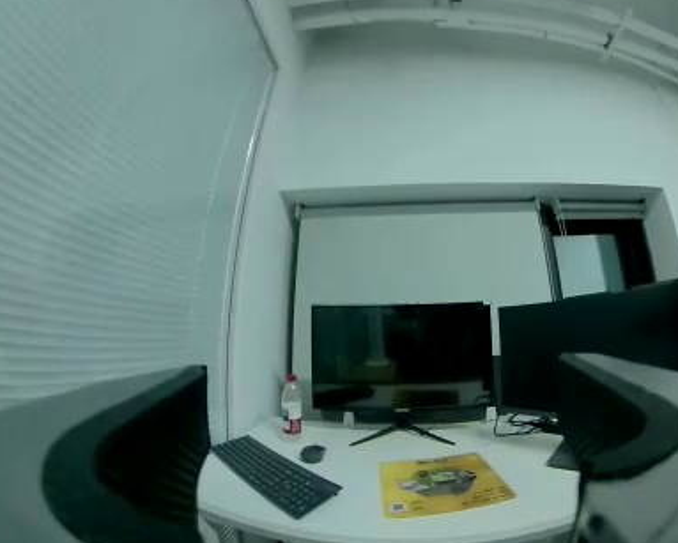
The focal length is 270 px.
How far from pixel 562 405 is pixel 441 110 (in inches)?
59.10

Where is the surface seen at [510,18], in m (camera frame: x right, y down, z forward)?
(0.928, -1.445, 0.924)

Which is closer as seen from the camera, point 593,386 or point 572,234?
point 593,386

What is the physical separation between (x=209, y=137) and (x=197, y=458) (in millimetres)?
941

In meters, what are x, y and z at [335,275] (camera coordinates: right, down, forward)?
(-0.018, 0.018, 1.287)

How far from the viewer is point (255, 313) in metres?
1.057

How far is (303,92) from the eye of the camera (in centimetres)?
140.5

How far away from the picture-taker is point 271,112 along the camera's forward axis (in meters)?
1.132

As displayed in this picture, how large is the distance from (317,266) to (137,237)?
82.8cm

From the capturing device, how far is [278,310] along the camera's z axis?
4.095 ft

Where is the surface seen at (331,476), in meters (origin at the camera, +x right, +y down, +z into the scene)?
(-0.035, 0.531, 0.619)

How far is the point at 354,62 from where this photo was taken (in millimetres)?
1394

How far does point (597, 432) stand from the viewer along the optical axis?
0.061m

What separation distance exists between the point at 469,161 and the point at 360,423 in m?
1.235

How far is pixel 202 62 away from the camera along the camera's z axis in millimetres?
685

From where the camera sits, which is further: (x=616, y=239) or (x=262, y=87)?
(x=616, y=239)

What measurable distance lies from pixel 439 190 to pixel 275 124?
2.808 ft

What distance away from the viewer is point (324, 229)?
1.342 m

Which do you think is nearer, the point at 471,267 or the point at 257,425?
the point at 257,425

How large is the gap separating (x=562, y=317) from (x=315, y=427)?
0.905 meters

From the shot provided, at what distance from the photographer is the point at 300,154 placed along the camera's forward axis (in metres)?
1.296
